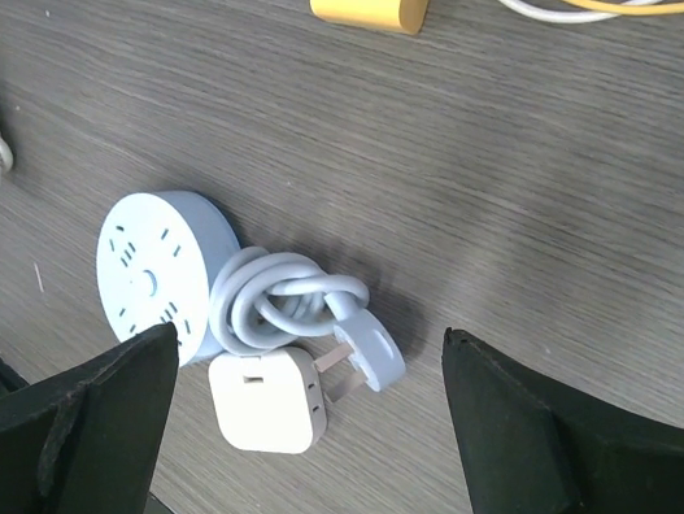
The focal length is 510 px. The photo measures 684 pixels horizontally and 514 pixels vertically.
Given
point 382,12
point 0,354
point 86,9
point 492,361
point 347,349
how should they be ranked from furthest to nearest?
point 0,354 > point 86,9 > point 347,349 > point 382,12 > point 492,361

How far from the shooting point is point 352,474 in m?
0.270

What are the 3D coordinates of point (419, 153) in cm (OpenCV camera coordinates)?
(3.4, -4.6, 22.9)

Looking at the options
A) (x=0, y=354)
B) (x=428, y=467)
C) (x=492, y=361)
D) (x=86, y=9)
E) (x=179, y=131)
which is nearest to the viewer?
(x=492, y=361)

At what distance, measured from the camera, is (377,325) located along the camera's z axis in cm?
22.1

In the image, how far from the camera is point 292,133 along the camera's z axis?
25.8 cm

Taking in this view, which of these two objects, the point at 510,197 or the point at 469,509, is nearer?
the point at 510,197

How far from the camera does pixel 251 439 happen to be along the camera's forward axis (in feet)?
0.916

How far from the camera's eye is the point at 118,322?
0.296 metres

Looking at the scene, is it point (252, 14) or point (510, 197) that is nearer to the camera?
point (510, 197)

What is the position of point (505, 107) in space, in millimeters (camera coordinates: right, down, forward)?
(66, -61, 211)

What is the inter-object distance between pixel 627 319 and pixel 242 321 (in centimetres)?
15.9

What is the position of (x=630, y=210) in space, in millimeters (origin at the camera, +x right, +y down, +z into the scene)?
(108, -17, 196)

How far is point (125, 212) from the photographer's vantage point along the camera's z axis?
0.919 ft

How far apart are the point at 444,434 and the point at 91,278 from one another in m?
0.259

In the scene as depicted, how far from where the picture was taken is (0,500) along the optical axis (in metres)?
0.065

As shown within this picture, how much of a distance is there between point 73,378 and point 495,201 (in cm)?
17.5

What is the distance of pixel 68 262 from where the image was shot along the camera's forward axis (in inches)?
14.09

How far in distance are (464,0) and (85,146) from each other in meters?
0.253

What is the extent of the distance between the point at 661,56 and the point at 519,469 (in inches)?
6.46

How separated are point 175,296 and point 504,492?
8.12 inches

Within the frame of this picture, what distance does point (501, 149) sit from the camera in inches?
8.42

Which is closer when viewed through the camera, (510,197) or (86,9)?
(510,197)
